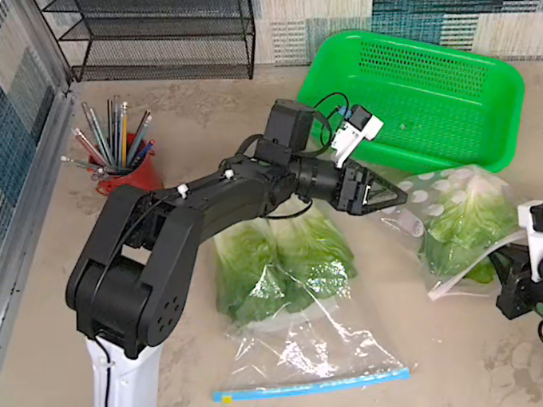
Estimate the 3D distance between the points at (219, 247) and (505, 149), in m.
0.479
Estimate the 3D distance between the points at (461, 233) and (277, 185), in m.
0.248
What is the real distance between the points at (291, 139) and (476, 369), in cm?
41.9
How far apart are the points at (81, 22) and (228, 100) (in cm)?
30.4
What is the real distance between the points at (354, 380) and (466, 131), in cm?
50.4
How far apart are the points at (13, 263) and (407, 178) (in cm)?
66.3
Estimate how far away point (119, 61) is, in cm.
123.9
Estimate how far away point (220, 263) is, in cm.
87.2
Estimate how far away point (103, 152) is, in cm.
97.0
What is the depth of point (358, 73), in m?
1.194
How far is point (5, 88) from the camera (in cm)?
106.0
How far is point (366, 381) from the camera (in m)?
0.807
